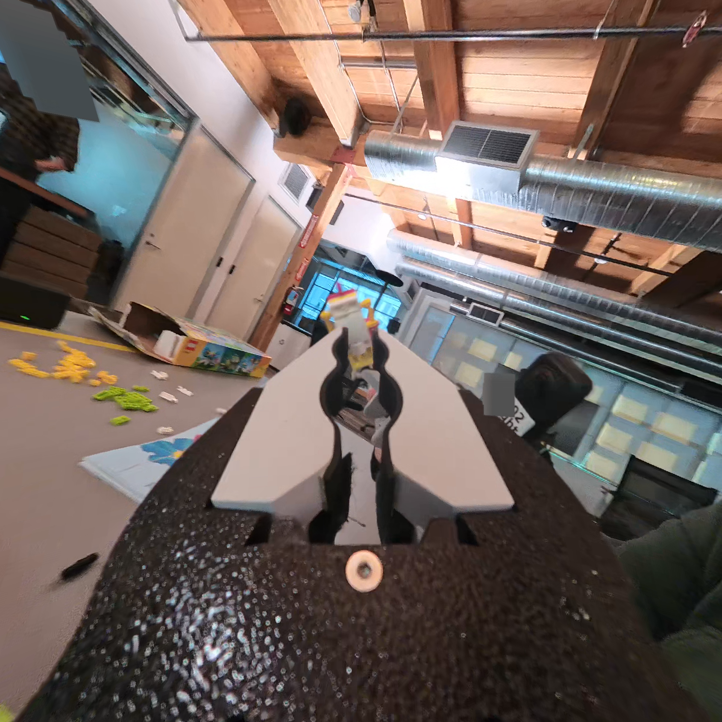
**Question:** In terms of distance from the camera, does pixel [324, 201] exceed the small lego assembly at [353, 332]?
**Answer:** yes

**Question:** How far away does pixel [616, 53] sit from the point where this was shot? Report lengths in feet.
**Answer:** 5.8 feet

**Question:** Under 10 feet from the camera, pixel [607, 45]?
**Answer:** yes

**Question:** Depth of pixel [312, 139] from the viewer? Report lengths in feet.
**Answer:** 13.3 feet

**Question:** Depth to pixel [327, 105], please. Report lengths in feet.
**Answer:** 10.6 feet

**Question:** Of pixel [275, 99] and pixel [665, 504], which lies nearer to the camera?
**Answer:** pixel [665, 504]

